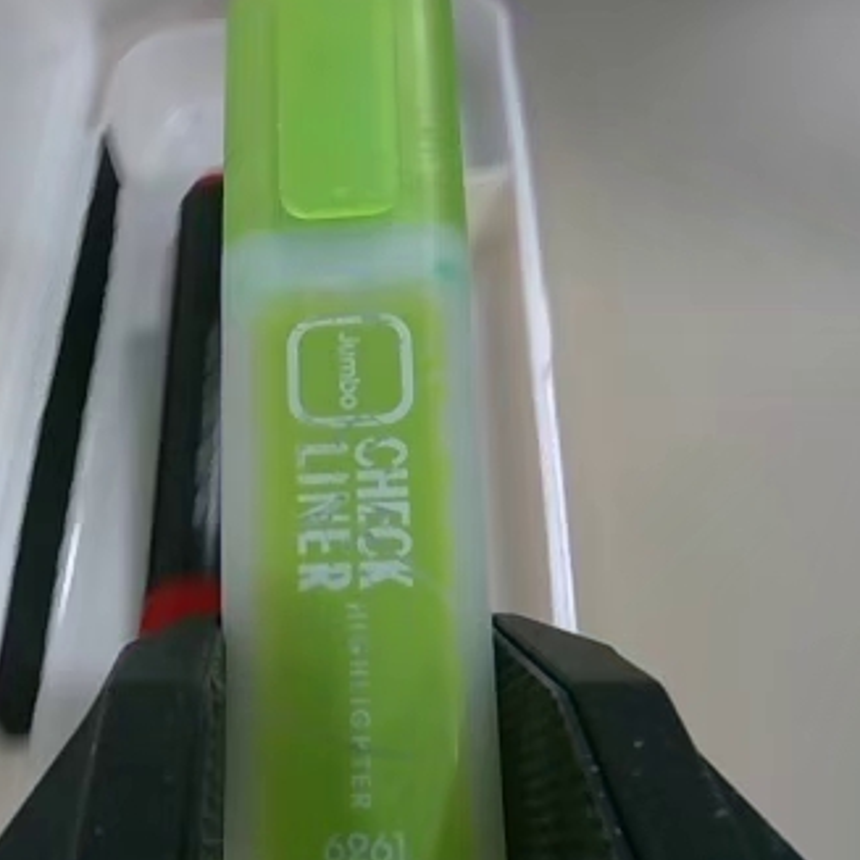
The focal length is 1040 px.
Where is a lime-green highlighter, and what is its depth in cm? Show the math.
Location: (361, 527)
Endpoints: (221, 517), (484, 516)
Size in the image = √((484 - 221)² + (517 - 516)²) = 263 px
Actual size ≈ 2.5 cm
Distance from the camera = focal length · actual size / size in the image = 1040 · 2.5 / 263 = 9.9 cm
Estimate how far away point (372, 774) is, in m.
0.090
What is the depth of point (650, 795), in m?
0.068
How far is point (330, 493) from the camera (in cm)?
9.6
